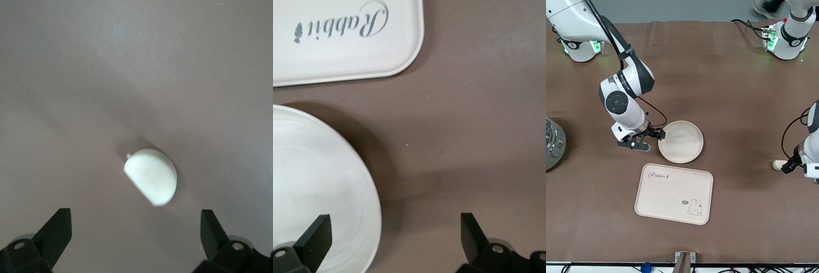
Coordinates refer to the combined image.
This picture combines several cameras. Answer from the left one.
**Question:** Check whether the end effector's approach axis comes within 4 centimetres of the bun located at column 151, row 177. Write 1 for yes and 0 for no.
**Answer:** 1

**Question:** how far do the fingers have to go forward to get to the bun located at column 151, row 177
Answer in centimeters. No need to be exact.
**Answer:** 8 centimetres forward.

